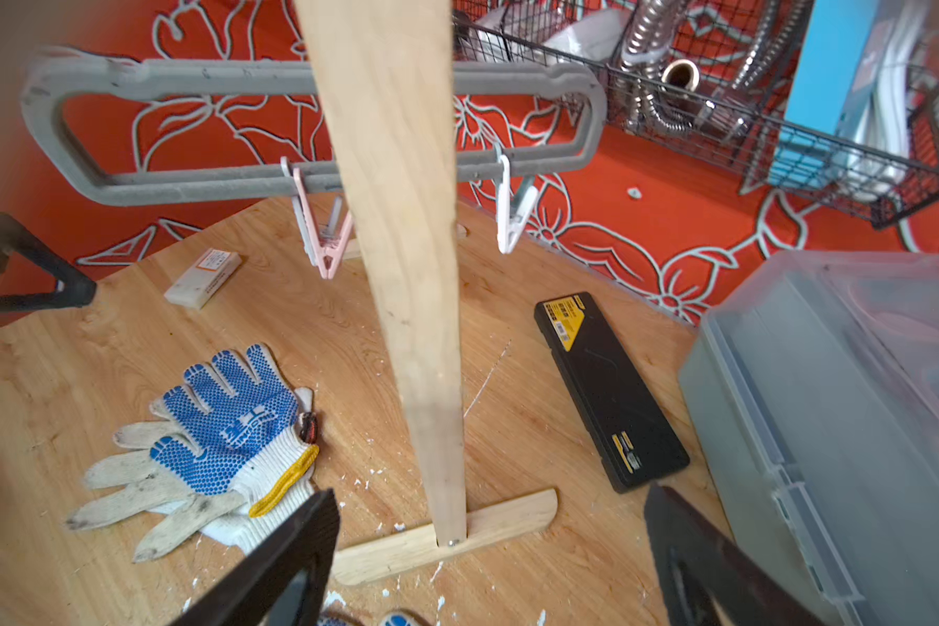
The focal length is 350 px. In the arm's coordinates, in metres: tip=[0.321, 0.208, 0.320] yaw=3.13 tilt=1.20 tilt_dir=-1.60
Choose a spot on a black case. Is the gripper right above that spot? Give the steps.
Black case: at (640, 448)
Going straight down, the gripper lands at: (472, 605)
Offset right in the picture ≈ 0.180 m
Offset up in the picture ≈ 0.129 m
Picture right, in the arm's axes = (cos(yaw), sin(yaw)) = (cos(3.13), sin(3.13)) = (-1.000, 0.012)
Picture up, in the arm's axes = (-sin(yaw), cos(yaw)) = (-0.012, -1.000)
Move = offset right × picture right + offset up × picture up = 0.180 × (-1.000, 0.012) + 0.129 × (-0.012, -1.000) = (-0.182, -0.127) m
New position = tip + move = (0.321, 0.208) + (-0.182, -0.127) = (0.139, 0.081) m
Distance to move = √((-0.182)² + (-0.127)²) = 0.222 m
Lined up (within 0.02 m)? 0.222 ≥ 0.02, so no
